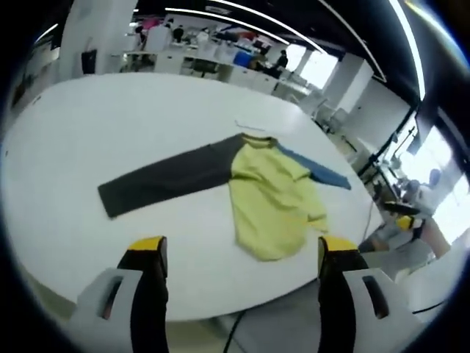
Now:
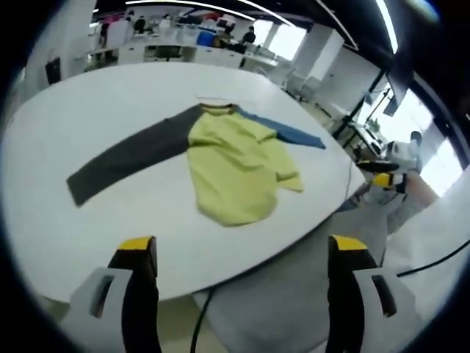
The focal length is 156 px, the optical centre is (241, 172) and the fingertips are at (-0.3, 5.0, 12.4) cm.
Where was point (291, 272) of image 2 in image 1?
[308, 304]
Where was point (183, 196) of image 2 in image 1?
[223, 228]
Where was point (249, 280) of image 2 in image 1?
[273, 310]
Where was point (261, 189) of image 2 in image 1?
[294, 229]
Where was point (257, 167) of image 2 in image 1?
[292, 207]
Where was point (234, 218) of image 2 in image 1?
[267, 254]
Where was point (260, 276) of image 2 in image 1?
[283, 307]
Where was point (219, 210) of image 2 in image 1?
[255, 245]
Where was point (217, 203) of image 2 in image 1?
[254, 238]
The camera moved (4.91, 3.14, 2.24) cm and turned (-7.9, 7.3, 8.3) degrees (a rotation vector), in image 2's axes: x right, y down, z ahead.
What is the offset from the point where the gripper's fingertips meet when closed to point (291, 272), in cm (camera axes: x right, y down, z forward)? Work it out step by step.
In image 1: (308, 304)
Lens distortion: too large to triangulate
Depth by eye: about 26.0 cm
Right of the camera: about 10.4 cm
Down from the camera: about 20.5 cm
From the fingertips = (right, down, depth) - fingertips = (10.4, 20.5, 26.0) - (-0.3, 5.0, 12.4) = (10.7, 15.5, 13.6) cm
Would closing now pinch that exact spot? no
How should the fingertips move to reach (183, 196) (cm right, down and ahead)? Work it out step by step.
In image 1: (223, 228)
Lens distortion: too large to triangulate
Depth by eye: about 28.0 cm
Right of the camera: about -10.9 cm
Down from the camera: about 4.6 cm
From the fingertips = (right, down, depth) - fingertips = (-10.9, 4.6, 28.0) - (-0.3, 5.0, 12.4) = (-10.6, -0.4, 15.6) cm
Would closing now pinch that exact spot? no
